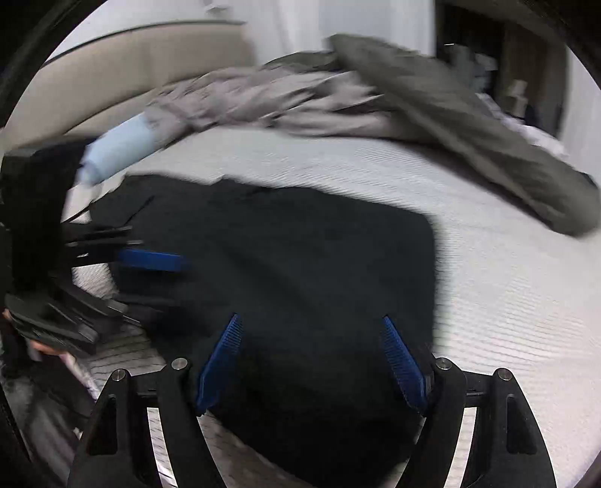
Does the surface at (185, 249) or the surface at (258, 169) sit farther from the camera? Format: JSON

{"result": "surface at (258, 169)"}

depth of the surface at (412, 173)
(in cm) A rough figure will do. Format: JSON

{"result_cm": 46}

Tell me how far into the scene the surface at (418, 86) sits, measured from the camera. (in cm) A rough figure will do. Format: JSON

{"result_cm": 43}

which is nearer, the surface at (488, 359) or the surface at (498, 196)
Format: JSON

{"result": "surface at (488, 359)"}

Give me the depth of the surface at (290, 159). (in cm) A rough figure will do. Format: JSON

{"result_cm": 52}

